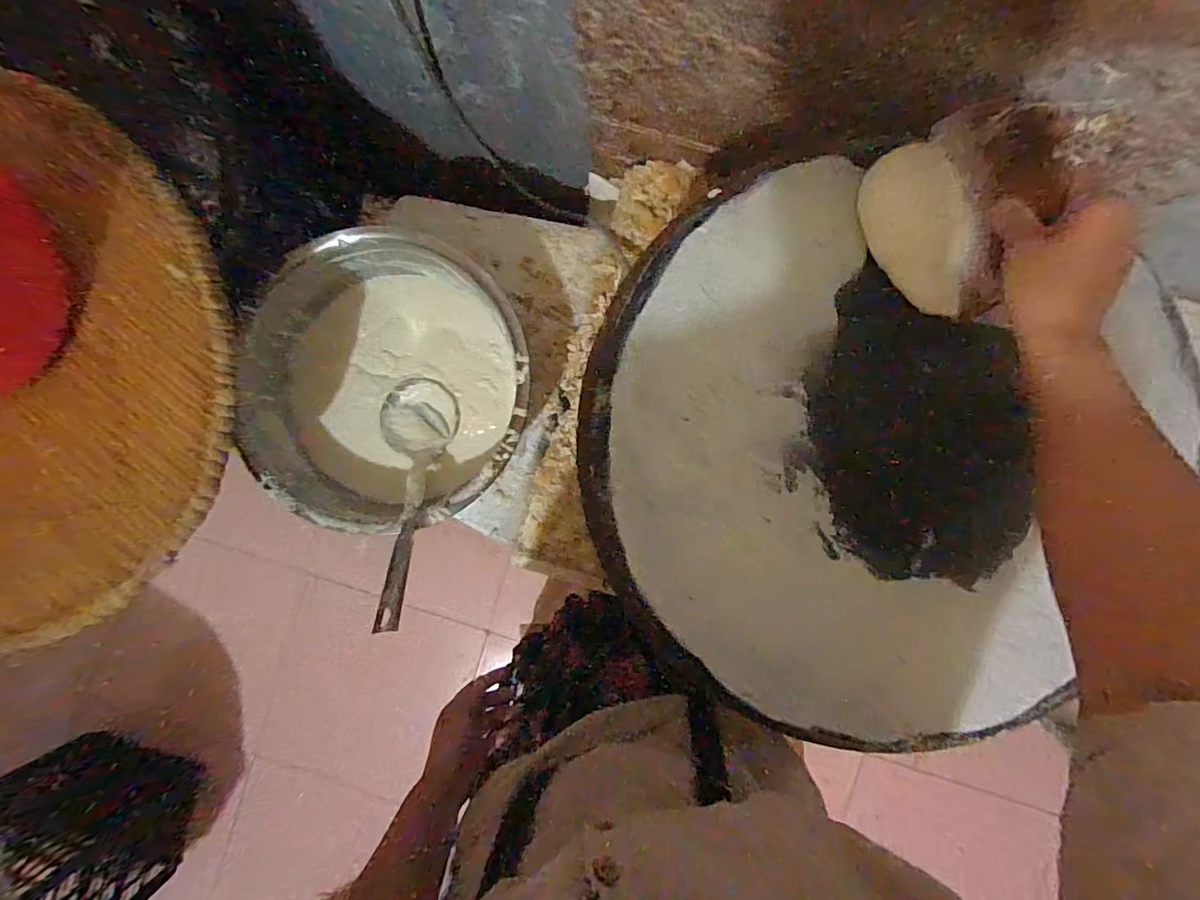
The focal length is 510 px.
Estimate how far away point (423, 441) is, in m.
0.637
